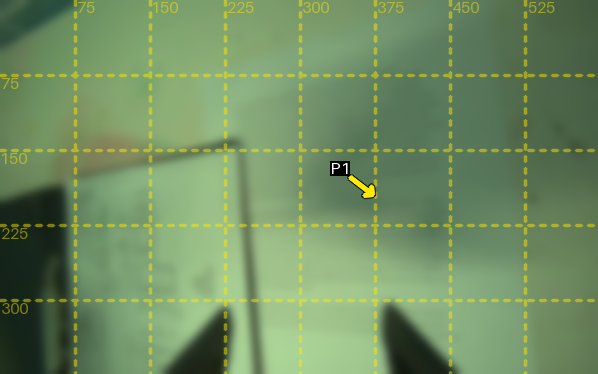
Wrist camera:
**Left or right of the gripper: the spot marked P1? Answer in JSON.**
{"result": "right"}

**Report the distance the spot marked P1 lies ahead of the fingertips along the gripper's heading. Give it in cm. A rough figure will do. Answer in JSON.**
{"result_cm": 6}

